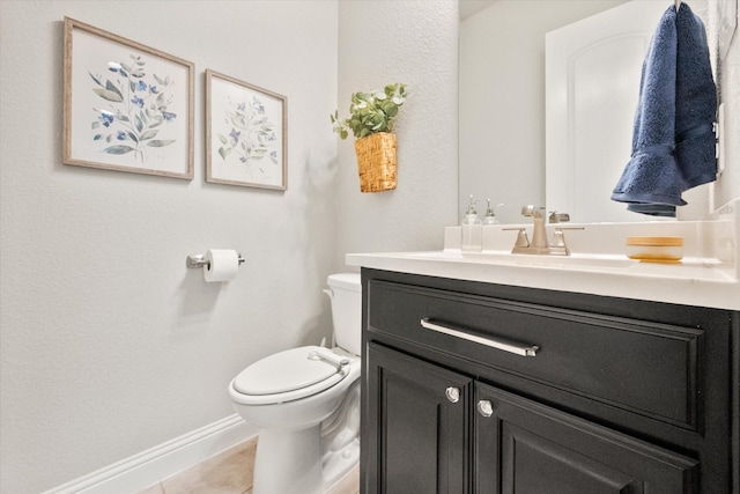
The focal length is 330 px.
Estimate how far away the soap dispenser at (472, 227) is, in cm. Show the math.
Endpoints: (471, 195), (471, 252)
Actual span ≈ 20.4 cm
Span in the image = 252 - 195 = 57 px
Distance from the camera = focal length × actual span / span in the image = 330 × 20.4 / 57 = 118.1 cm
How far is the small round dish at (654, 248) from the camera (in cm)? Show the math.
Endpoints: (626, 249), (683, 249)
Actual span ≈ 12.3 cm
Span in the image = 683 - 626 = 57 px
Distance from the camera = focal length × actual span / span in the image = 330 × 12.3 / 57 = 71.2 cm
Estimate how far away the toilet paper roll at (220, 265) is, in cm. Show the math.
Endpoints: (204, 267), (239, 266)
Actual span ≈ 15.0 cm
Span in the image = √((239 - 204)² + (267 - 266)²) = 35 px
Distance from the camera = focal length × actual span / span in the image = 330 × 15.0 / 35 = 141.4 cm
